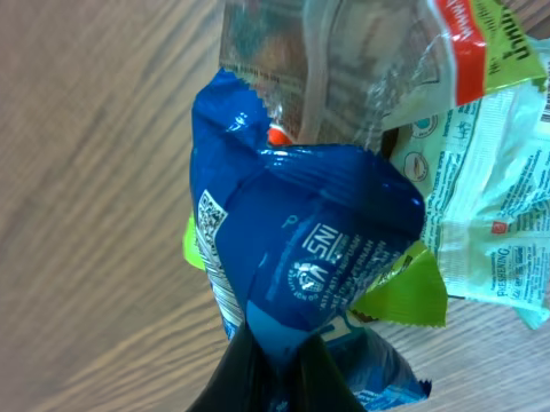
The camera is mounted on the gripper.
What's the camera depth reading for the spot at (537, 20)? -> It's roughly 15.2 centimeters from the lens.
What's the camera's distance to the spot at (337, 205)? -> The spot at (337, 205) sits about 7.8 centimeters away.
What depth does the camera see the spot at (133, 73) at? -> It's about 20.2 centimeters away.
camera to the spot at (306, 306) distance pls -> 7.7 centimeters.
Say the depth of the spot at (494, 349). -> Looks like 20.2 centimeters.
